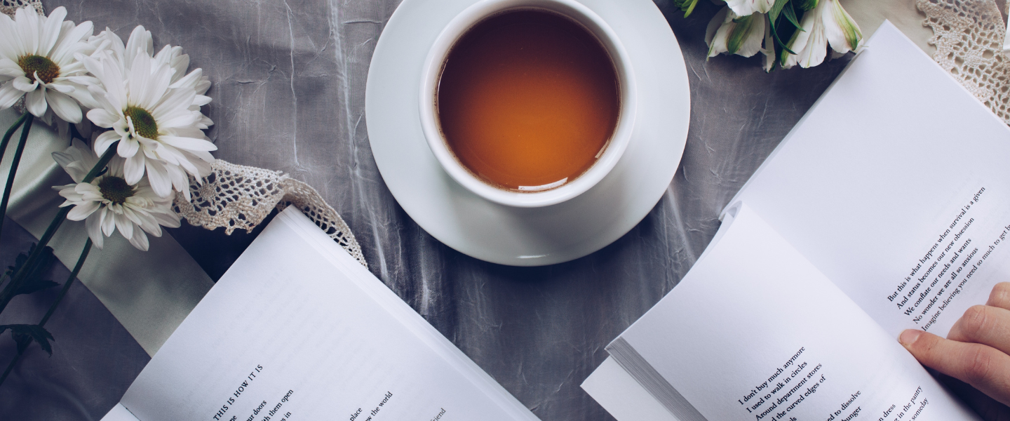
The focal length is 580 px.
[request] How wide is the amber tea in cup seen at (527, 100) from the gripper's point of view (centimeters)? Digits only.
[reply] 8.1
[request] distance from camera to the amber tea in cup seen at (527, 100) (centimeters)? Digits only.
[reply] 25.6
